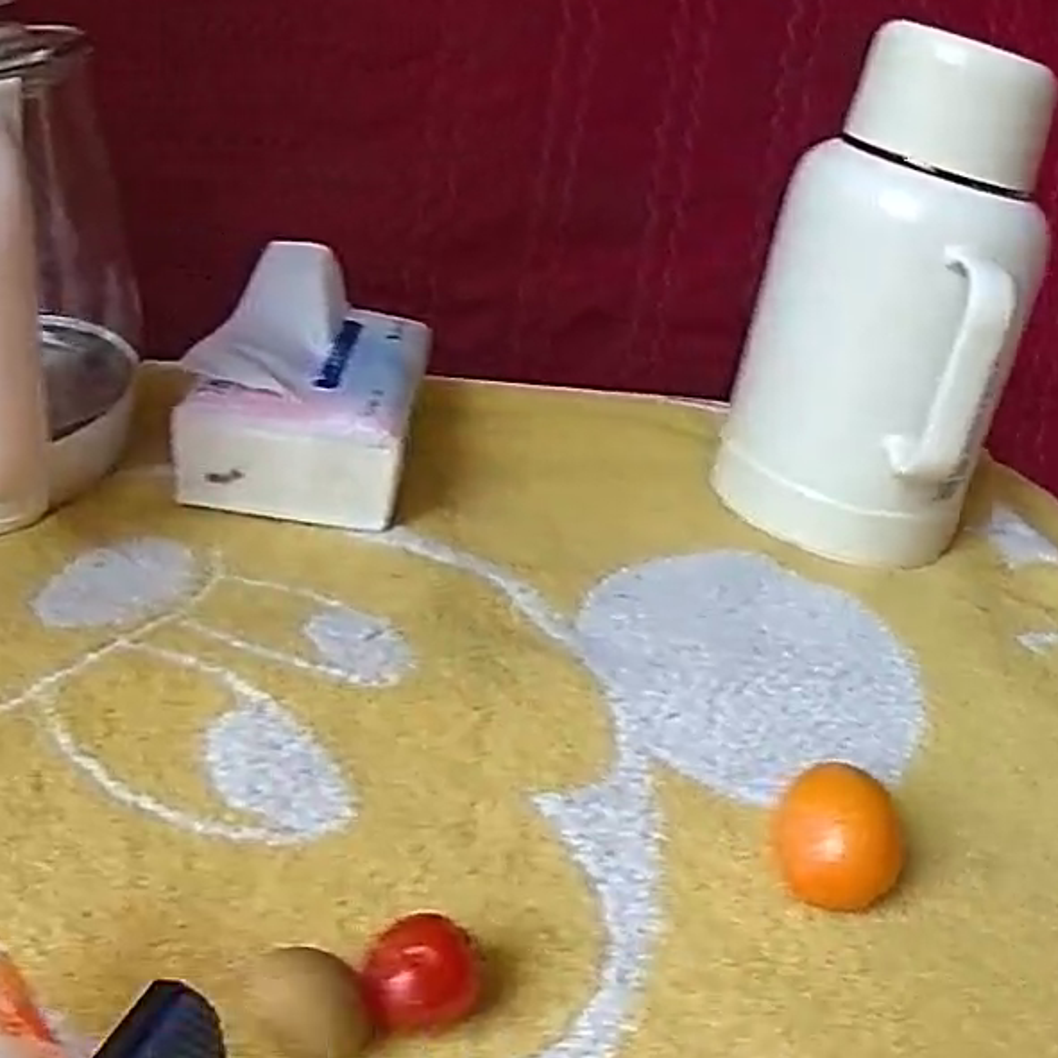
width of the red cherry tomato at [419, 980]: 29 millimetres
closer: the red cherry tomato at [419, 980] or the tissue pack at [310, 455]: the red cherry tomato
